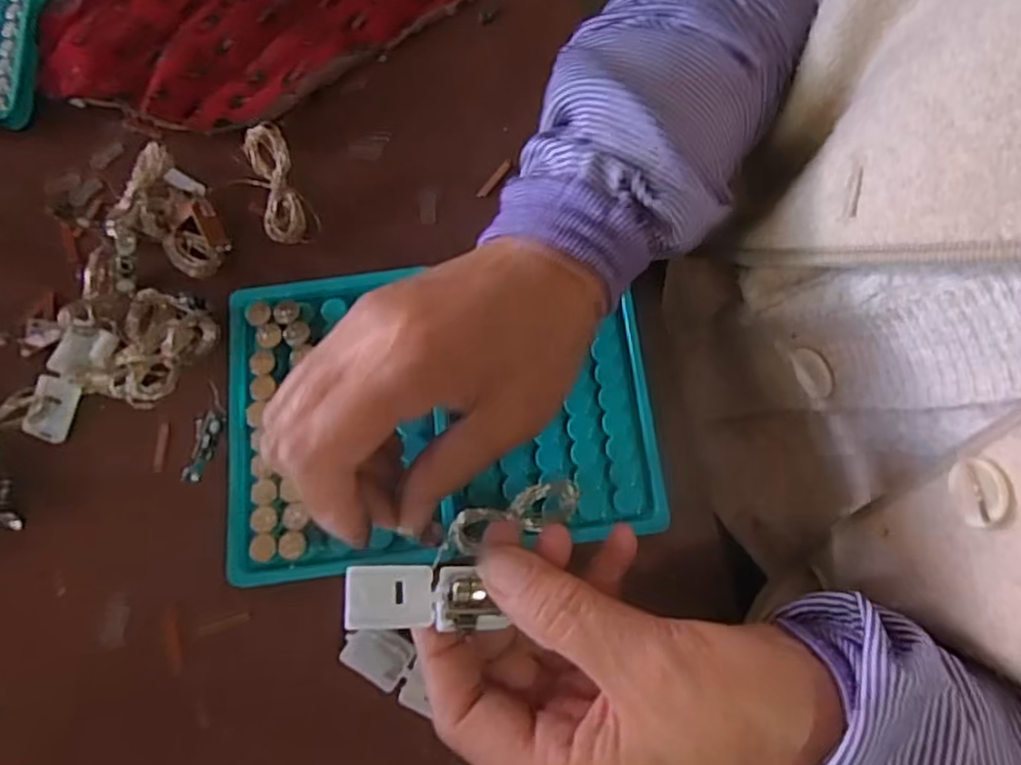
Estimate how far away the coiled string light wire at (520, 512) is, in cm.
28.6
